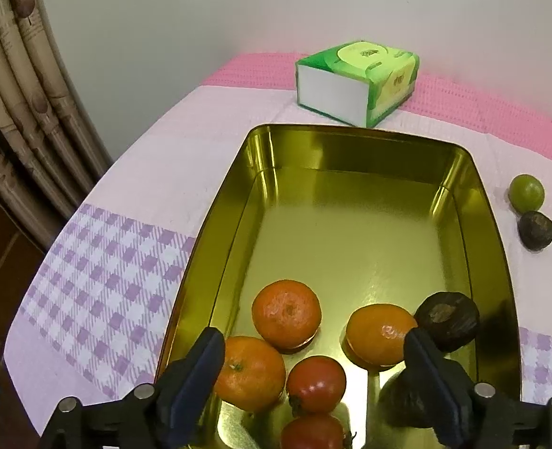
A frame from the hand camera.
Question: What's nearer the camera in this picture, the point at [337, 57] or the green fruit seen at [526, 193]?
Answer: green fruit seen at [526, 193]

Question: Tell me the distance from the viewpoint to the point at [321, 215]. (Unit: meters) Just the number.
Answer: 0.221

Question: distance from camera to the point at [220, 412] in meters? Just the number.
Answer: 0.143

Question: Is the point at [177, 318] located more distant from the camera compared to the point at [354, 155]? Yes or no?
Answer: no

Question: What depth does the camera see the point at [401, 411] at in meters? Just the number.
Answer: 0.128

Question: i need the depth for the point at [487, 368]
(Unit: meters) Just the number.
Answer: 0.120

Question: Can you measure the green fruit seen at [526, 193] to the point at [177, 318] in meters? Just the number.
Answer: 0.284

